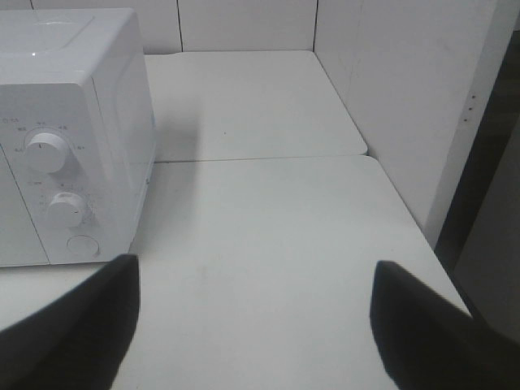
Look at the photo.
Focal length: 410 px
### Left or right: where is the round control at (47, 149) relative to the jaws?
Left

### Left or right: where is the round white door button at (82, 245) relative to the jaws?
Left

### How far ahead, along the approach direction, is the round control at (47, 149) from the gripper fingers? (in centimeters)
28.1 cm

